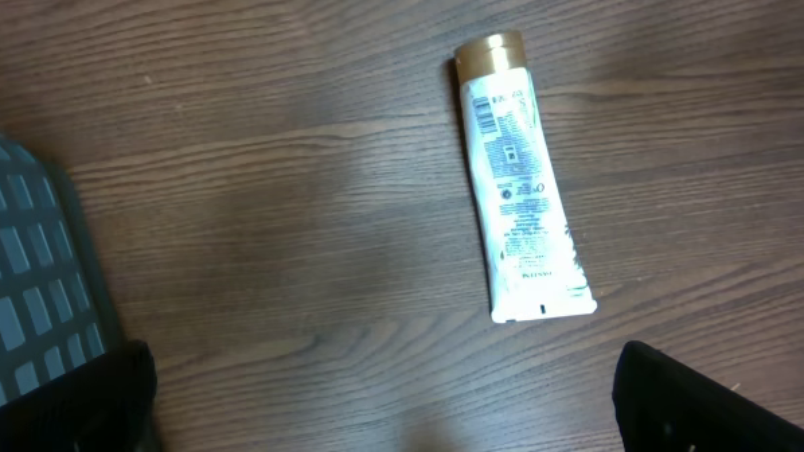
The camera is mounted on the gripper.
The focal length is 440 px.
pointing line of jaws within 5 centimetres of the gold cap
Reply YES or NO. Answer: NO.
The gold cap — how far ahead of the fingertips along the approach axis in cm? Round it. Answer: 24 centimetres.
